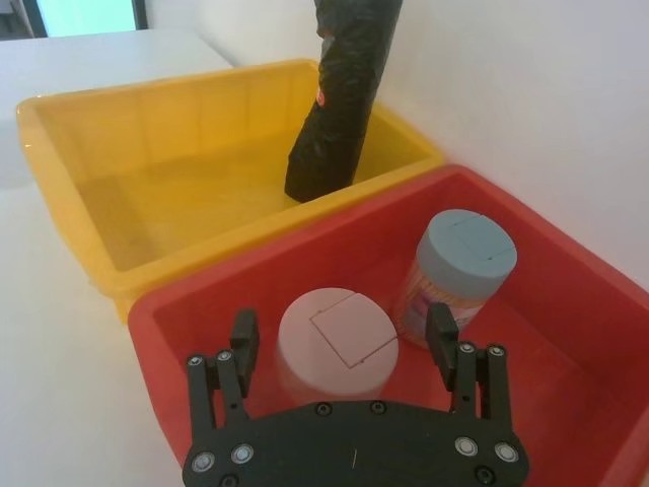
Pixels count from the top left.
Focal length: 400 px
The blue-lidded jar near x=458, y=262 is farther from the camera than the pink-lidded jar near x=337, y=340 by 44 mm.
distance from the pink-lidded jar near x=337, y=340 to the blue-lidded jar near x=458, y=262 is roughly 80 mm
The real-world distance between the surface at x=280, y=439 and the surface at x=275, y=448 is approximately 3 mm.
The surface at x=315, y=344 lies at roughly 151 mm from the camera.
